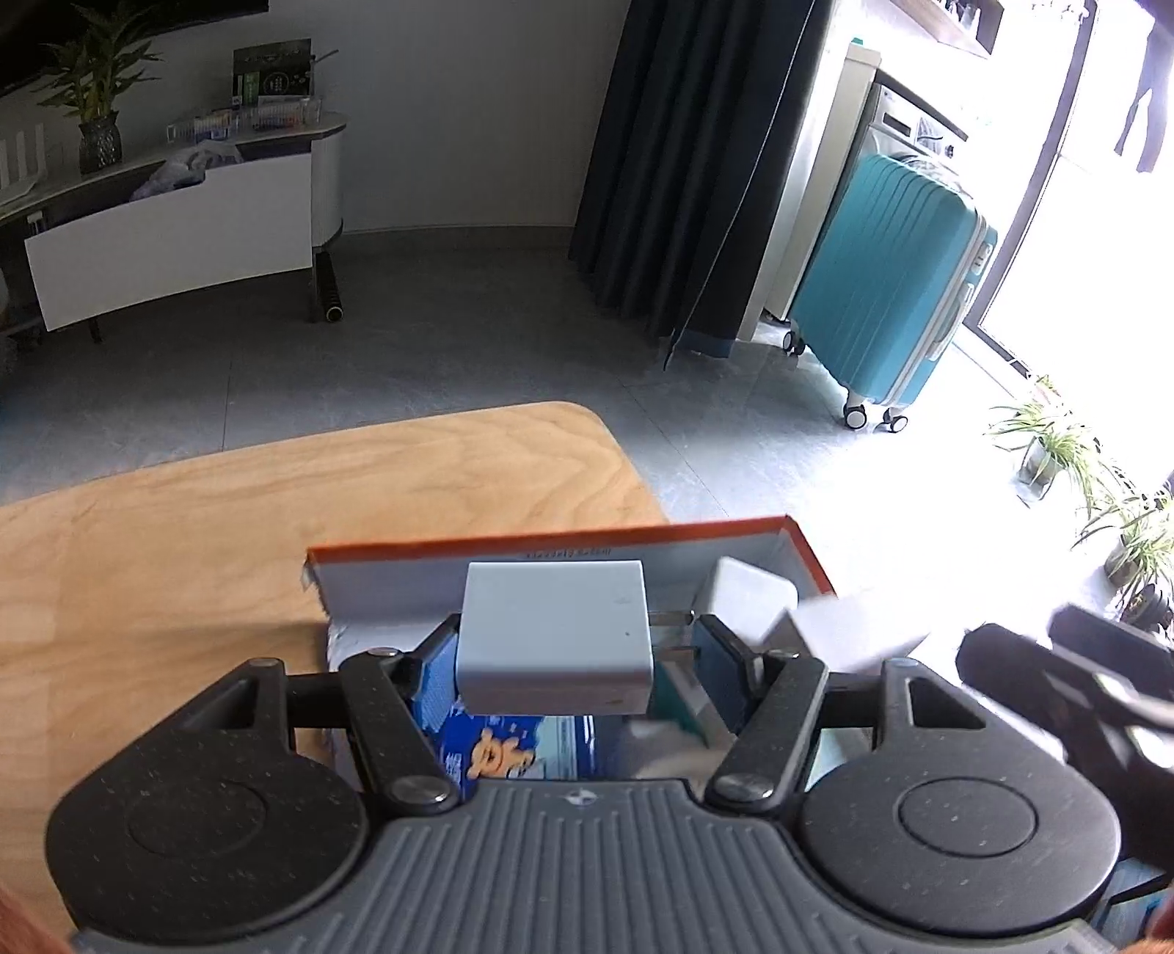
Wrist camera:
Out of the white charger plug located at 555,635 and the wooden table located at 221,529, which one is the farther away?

The wooden table.

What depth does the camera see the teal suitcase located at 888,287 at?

About 102.1 centimetres.

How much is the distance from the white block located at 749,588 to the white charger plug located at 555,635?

About 10.9 centimetres.

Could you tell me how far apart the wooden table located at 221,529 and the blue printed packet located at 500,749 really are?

About 19.5 centimetres.

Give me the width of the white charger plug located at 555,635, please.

About 4.7 centimetres.

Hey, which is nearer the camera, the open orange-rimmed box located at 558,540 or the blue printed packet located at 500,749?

The blue printed packet.

